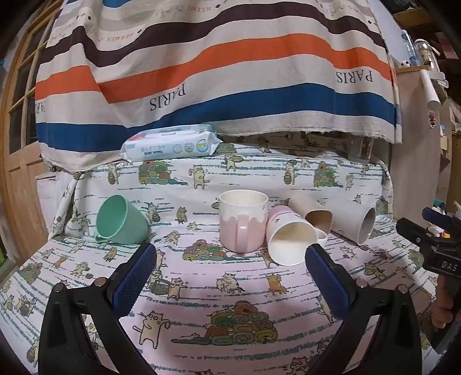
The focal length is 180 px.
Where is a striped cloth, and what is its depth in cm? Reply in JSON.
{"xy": [124, 68], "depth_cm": 27.8}
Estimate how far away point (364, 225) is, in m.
0.302
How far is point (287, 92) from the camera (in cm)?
34.3
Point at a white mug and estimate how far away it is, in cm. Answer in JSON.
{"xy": [290, 234], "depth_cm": 29.6}
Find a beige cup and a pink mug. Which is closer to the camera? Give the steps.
Beige cup: pixel (301, 202), depth ≈ 35.2 cm
Pink mug: pixel (242, 208), depth ≈ 26.2 cm
Depths: 26.2 < 35.2
Closer to the camera: pink mug
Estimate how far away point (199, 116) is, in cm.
40.4
